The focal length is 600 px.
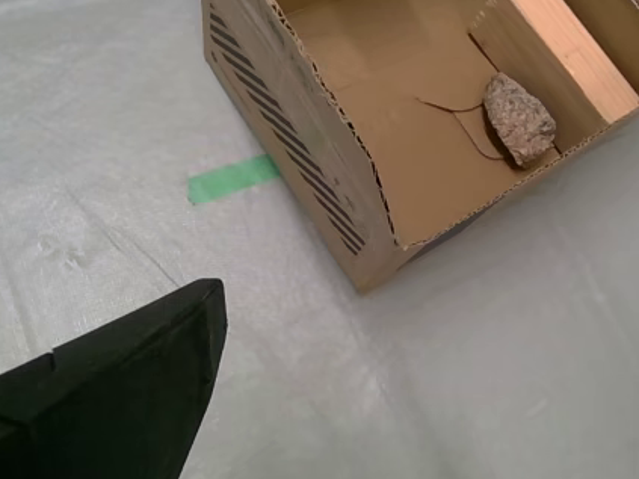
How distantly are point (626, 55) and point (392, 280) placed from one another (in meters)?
0.227

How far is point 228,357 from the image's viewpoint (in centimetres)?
36.8

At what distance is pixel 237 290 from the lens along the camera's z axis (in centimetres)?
38.0

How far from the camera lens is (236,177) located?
40.1 cm

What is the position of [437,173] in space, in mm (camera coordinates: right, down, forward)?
(85, -47, 419)

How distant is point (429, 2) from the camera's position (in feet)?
1.513

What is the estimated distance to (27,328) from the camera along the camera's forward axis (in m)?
0.359

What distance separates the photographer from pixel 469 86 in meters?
0.443

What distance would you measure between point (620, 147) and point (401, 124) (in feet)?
0.605

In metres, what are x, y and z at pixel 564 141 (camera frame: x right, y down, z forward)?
(0.183, -0.073, 0.426)

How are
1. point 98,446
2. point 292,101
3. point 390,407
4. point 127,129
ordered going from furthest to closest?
point 127,129 → point 390,407 → point 292,101 → point 98,446

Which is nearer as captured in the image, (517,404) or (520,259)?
(517,404)

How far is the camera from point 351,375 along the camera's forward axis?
374mm

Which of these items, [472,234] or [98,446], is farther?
[472,234]

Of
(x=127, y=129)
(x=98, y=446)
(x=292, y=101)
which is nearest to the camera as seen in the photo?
(x=98, y=446)

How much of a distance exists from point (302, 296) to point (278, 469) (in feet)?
0.333

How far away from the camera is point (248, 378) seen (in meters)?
0.367

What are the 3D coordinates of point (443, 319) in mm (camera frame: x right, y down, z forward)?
(83, 53, 392)

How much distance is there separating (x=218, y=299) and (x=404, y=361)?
29.0 cm

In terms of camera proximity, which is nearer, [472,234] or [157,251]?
[157,251]

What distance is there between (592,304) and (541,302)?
41 millimetres

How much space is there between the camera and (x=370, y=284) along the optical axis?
0.366 metres

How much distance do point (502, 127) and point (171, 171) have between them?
23.0 cm
